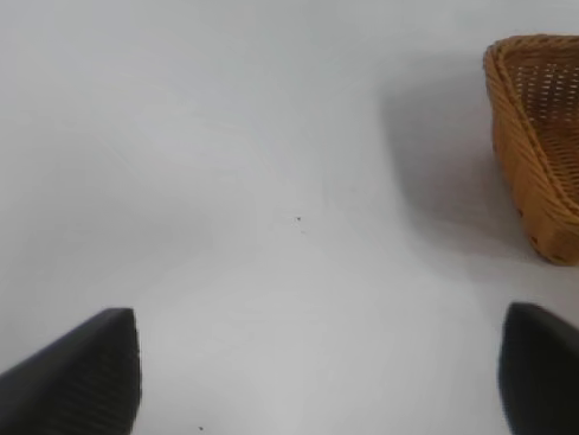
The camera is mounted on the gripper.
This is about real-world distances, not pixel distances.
distance the spot at pixel (x=162, y=61) to the spot at pixel (x=359, y=325)	31.8 cm.
distance the spot at pixel (x=111, y=77) to the spot at pixel (x=449, y=331)	36.2 cm.
distance the spot at pixel (x=394, y=203) to the spot at pixel (x=426, y=164)	5.5 cm.
